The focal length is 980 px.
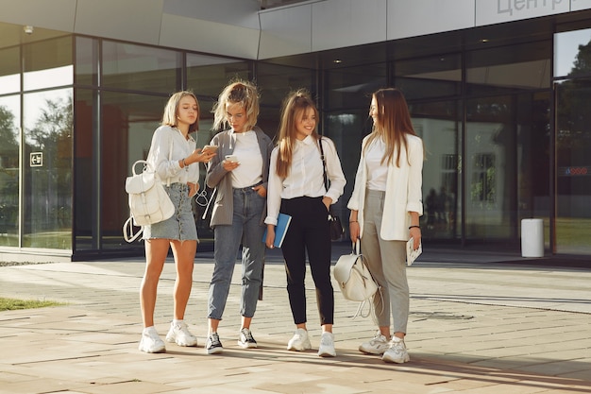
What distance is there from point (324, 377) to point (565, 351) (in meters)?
2.12

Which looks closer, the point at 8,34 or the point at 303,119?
the point at 303,119

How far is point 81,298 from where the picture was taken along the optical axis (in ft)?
36.6

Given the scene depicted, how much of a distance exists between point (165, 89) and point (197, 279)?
7.30m

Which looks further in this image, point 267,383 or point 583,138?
point 583,138

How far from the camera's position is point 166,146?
287 inches

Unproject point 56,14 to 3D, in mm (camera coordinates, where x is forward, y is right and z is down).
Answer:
(17672, -4297, -3272)

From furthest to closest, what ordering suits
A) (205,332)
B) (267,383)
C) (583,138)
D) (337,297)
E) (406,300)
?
(583,138) → (337,297) → (205,332) → (406,300) → (267,383)

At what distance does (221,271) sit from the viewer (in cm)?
719

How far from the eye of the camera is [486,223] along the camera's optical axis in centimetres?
2023

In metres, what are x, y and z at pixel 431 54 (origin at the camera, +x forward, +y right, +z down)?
(20.80, 2.88, -3.01)

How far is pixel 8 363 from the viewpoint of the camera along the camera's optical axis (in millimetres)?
6484

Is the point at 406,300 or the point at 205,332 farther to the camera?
the point at 205,332

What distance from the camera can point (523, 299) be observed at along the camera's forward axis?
10898 mm

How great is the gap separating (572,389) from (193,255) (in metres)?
3.05

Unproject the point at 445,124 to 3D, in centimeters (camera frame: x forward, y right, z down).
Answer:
(2106, 320, -156)

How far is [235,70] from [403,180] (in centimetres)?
1494

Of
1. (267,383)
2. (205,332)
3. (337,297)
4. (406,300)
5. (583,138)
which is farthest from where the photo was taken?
(583,138)

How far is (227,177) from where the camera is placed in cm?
716

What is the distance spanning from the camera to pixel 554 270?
15.5m

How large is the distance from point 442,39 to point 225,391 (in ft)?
46.0

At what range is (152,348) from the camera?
6.89 meters

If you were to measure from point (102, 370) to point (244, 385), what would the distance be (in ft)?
3.42
